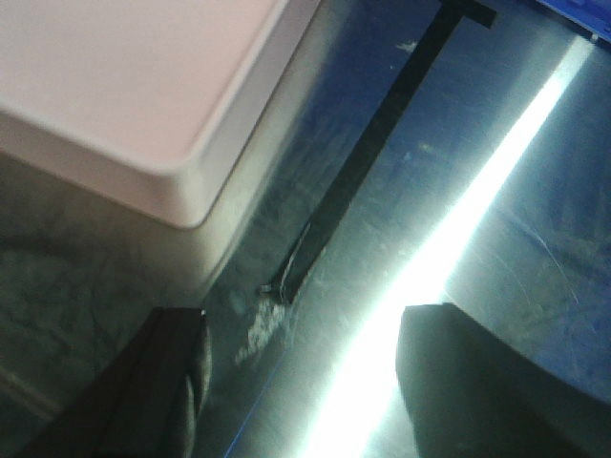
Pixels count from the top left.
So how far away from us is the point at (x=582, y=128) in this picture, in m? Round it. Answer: 0.31 m
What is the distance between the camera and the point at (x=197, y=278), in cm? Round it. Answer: 24 cm
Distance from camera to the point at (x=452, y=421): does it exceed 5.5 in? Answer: no
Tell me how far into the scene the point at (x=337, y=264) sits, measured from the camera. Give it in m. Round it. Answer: 0.25 m
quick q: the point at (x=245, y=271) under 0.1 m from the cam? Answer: no
